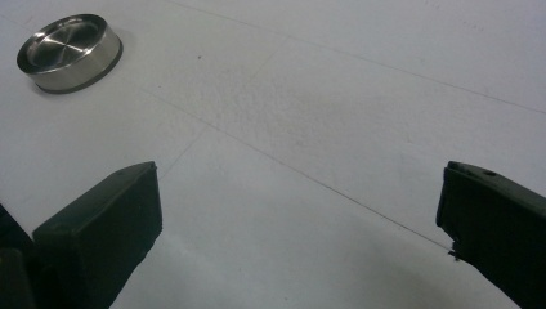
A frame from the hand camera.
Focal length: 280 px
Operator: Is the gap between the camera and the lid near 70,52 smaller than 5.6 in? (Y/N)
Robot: N.
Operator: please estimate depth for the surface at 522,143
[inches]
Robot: Approximately 6 in.
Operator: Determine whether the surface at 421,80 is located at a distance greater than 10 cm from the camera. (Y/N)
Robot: Y.
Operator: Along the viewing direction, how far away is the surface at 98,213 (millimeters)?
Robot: Approximately 60 mm.
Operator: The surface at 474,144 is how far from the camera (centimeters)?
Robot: Approximately 14 cm.
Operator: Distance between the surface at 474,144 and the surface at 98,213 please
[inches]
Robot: Approximately 7 in.
